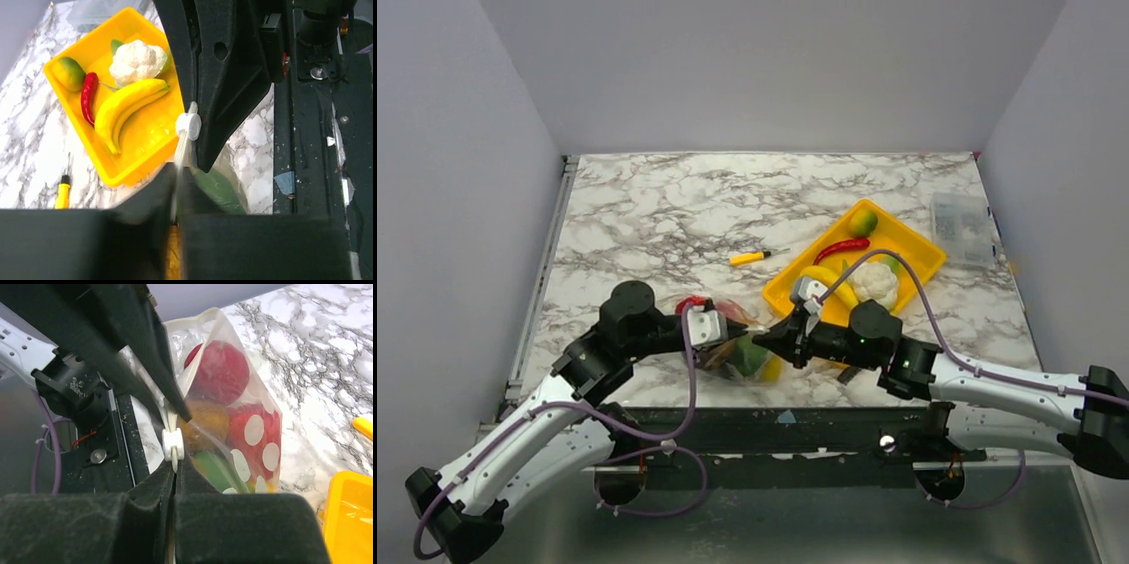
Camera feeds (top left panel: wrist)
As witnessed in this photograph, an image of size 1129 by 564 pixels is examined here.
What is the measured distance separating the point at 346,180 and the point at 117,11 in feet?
2.104

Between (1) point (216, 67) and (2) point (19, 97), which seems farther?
(2) point (19, 97)

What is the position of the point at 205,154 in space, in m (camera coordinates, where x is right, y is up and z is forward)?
(0.012, -0.010, 0.157)

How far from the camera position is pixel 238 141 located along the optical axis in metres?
0.405

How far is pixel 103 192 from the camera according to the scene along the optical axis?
422mm

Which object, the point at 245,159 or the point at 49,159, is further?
the point at 49,159

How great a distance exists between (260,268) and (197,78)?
0.392 ft

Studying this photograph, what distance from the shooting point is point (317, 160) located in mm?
360

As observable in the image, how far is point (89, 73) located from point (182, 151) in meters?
0.477

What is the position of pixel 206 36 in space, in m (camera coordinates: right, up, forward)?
(0.010, 0.054, 0.125)

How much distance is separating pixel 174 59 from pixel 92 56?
50.6cm

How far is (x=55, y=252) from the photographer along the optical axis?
0.133ft

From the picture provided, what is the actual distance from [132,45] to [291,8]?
1.209ft

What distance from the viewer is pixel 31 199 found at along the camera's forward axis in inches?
17.90

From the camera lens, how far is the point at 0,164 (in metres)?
0.518

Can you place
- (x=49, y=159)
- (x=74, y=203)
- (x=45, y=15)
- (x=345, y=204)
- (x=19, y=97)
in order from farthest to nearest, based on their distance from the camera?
(x=45, y=15), (x=19, y=97), (x=49, y=159), (x=74, y=203), (x=345, y=204)

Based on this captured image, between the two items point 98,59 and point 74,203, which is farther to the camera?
point 98,59

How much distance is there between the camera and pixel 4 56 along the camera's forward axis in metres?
0.676

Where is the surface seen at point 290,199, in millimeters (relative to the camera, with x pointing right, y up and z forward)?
(152, -87, 348)

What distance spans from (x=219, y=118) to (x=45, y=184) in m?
0.438

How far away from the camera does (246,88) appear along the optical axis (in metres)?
0.164

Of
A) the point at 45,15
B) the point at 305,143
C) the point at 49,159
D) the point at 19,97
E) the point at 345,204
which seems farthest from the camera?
the point at 45,15

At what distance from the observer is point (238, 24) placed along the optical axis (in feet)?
0.429
